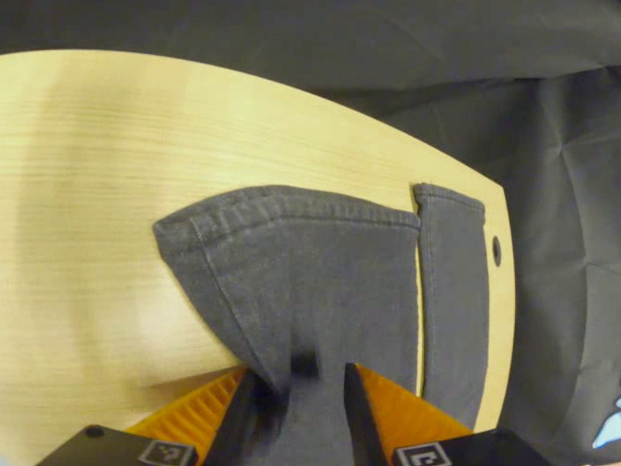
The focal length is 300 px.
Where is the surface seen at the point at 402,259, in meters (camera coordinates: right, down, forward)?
(0.089, 0.029, 0.273)

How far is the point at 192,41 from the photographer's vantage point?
0.60 m

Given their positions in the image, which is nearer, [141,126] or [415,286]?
[141,126]

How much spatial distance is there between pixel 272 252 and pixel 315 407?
0.12m

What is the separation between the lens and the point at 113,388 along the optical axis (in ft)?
0.35

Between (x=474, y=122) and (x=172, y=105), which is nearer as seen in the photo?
(x=172, y=105)

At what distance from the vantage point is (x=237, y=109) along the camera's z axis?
186mm

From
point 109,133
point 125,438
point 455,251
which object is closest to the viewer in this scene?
point 125,438

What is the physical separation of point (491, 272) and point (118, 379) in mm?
582

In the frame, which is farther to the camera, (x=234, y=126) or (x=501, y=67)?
(x=501, y=67)

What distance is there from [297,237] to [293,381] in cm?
10.5

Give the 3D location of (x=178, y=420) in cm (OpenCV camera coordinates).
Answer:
(-4.7, 7.6, 7.7)

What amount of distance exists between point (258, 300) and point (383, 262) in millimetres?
130

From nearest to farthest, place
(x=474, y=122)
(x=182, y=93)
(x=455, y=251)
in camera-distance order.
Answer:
(x=182, y=93), (x=455, y=251), (x=474, y=122)

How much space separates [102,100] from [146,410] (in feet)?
0.66

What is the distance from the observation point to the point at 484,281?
1.405 ft

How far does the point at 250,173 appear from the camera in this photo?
0.610 feet

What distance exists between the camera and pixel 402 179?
310 mm

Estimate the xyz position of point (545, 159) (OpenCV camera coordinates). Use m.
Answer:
(0.776, -0.285, 0.720)

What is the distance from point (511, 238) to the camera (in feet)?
2.59

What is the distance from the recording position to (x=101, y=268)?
4.74 inches

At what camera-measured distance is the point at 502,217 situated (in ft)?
2.01

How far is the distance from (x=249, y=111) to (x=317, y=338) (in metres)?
0.18
